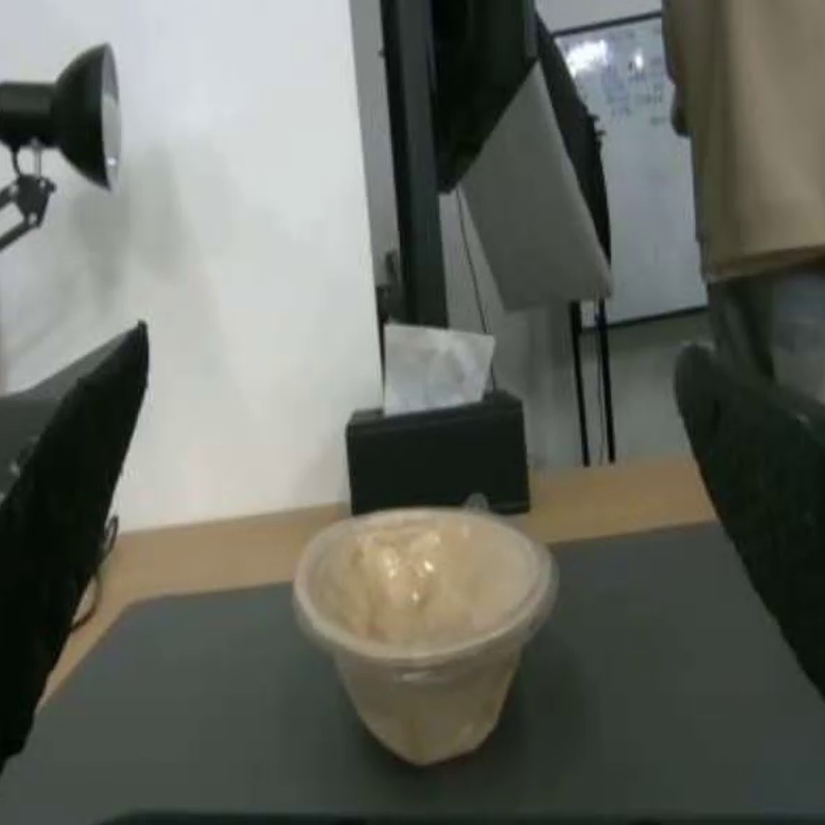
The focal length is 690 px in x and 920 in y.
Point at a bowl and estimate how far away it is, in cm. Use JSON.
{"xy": [425, 603], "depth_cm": 47.4}
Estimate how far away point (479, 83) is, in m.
0.939
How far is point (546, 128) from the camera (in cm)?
181.8
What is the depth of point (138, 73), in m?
0.931
